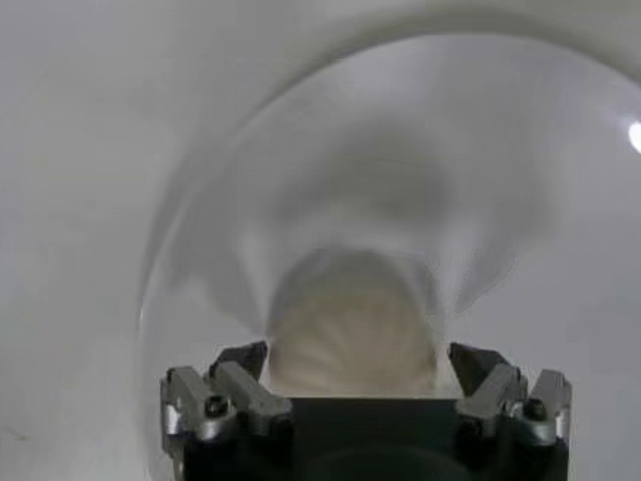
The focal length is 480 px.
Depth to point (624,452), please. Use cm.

26.3 cm

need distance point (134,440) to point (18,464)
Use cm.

5.6 cm

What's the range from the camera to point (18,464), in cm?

23.9 cm

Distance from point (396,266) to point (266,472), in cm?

13.2 cm

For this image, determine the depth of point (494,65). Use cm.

21.7 cm

